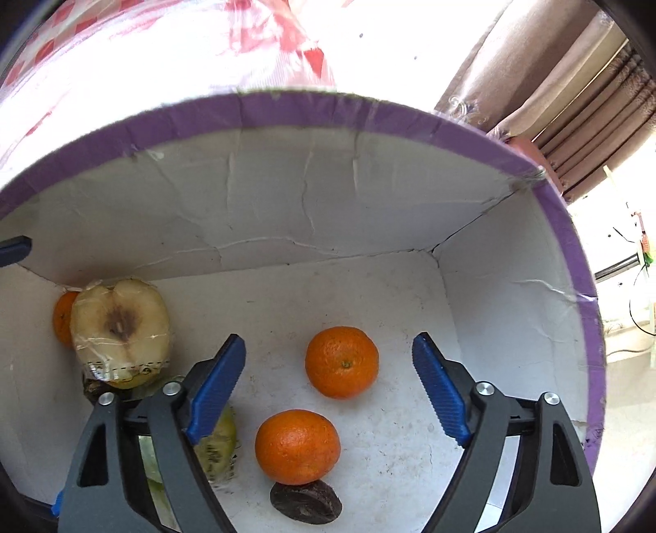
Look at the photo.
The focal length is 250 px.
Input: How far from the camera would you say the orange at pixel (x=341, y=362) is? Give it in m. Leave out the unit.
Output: 0.117
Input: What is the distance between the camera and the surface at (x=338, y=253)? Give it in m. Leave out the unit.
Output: 0.162
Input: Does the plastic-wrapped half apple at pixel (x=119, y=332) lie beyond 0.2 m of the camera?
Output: No.
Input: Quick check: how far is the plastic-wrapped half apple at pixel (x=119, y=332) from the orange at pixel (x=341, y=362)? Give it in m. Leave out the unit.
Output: 0.115
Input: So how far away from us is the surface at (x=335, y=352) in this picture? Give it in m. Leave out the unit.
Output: 0.119
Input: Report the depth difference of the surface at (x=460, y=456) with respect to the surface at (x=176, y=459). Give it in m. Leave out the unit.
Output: 0.100
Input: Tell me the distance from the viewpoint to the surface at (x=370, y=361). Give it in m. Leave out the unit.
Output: 0.122
